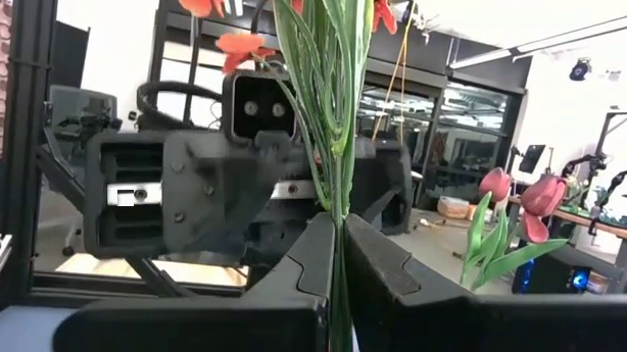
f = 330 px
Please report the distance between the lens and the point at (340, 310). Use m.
Roughly 0.089 m from the viewpoint.
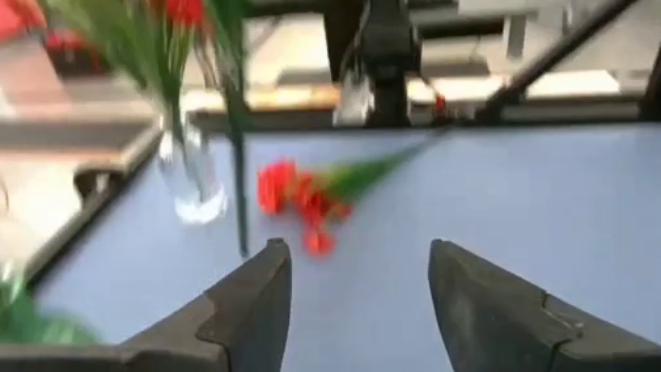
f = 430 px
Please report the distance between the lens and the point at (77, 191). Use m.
Roughly 0.590 m from the viewpoint.
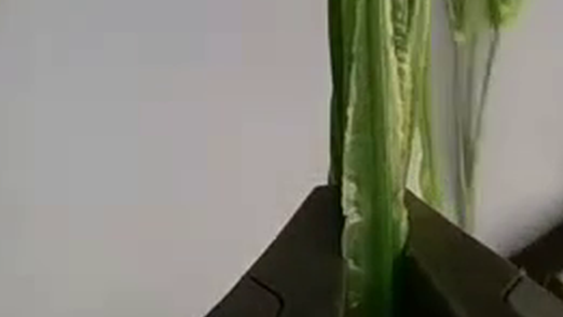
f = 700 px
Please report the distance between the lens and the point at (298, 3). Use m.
Roughly 0.242 m from the viewpoint.
